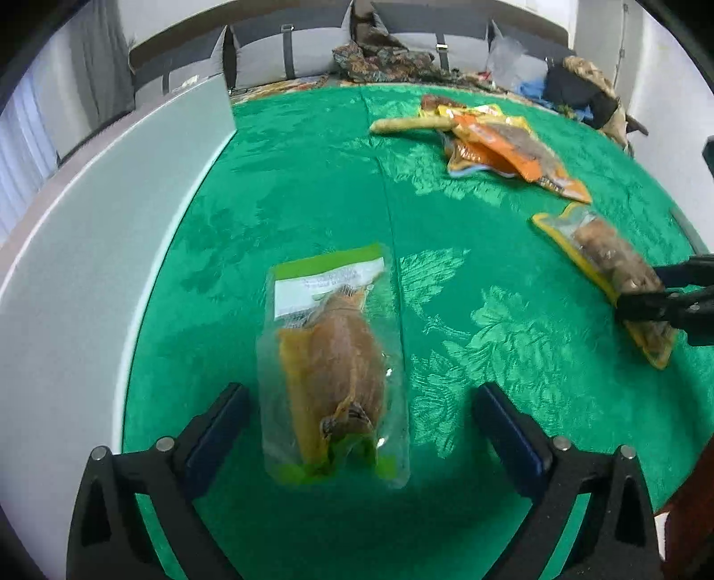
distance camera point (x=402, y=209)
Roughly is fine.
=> 7 inches.
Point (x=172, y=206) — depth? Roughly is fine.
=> 7 inches.
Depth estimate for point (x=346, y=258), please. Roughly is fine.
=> 6 inches.
